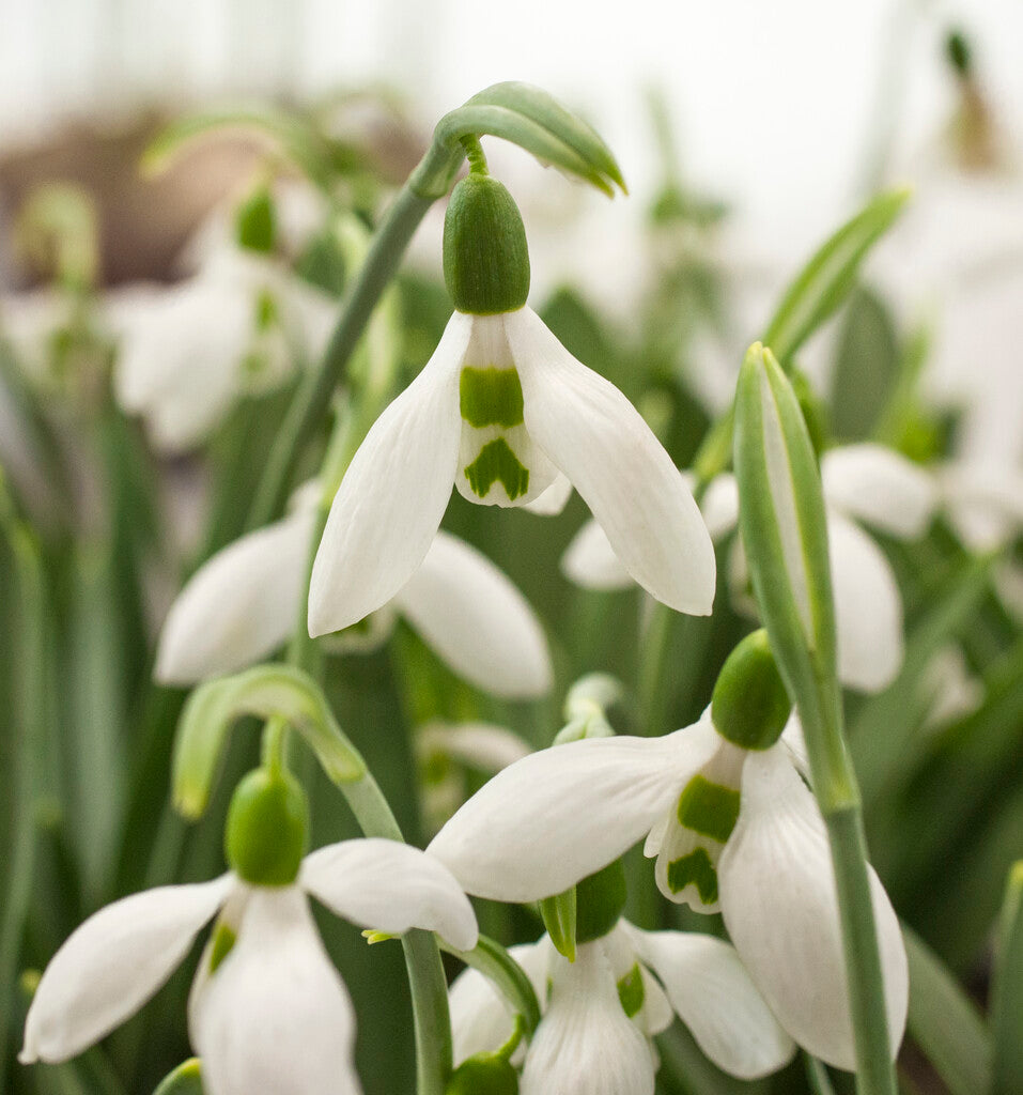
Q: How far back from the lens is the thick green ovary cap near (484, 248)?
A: Roughly 12.4 cm
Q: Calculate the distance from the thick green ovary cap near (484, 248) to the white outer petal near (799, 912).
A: Roughly 5.0 cm
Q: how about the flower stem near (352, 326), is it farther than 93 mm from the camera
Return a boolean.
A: True
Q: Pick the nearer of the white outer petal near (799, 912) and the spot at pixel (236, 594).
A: The white outer petal near (799, 912)
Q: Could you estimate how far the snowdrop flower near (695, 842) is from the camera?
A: Roughly 13.1 cm
